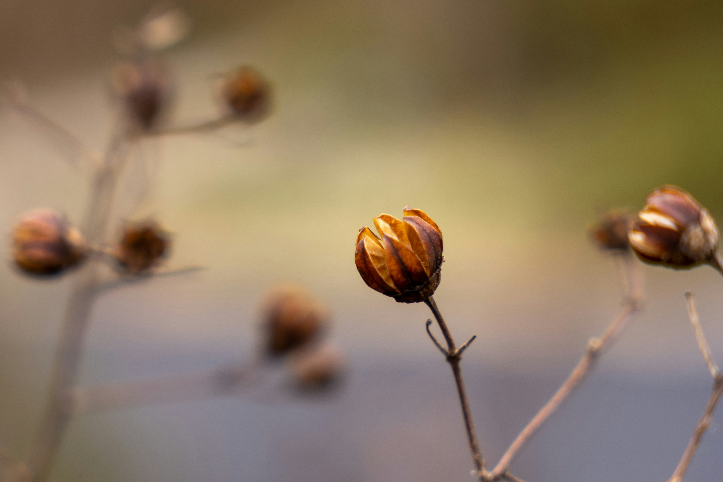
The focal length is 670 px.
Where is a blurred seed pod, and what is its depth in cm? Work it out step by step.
Location: (674, 230)
Opposite edges: (639, 212), (716, 253)
Size in the image = √((716 - 639)² + (253 - 212)²) = 87 px
Real size ≈ 1.0 cm
Distance from the camera = focal length × real size / size in the image = 670 × 1.0 / 87 = 7.7 cm
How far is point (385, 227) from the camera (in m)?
0.071
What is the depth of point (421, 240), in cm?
7.1
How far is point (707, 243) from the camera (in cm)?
7.7
